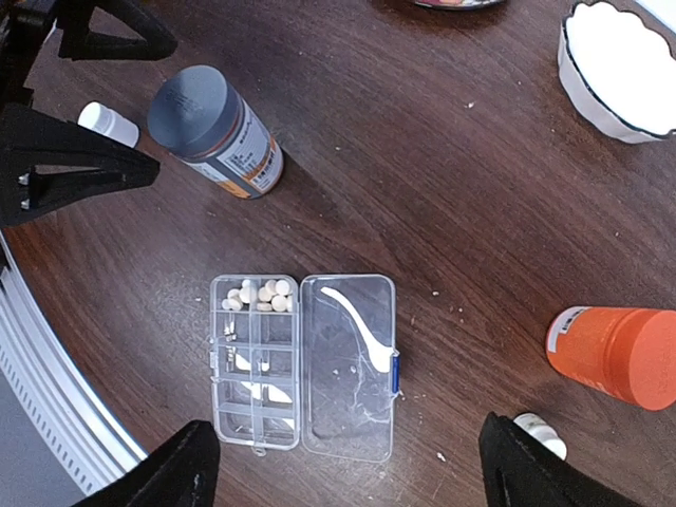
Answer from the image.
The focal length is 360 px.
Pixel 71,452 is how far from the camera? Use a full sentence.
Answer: The scene depth at pixel 71,452 is 26.7 cm.
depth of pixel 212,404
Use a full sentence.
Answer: From where the picture was taken, pixel 212,404 is about 25.7 cm away.
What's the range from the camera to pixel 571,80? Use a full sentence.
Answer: Pixel 571,80 lies at roughly 22.5 cm from the camera.
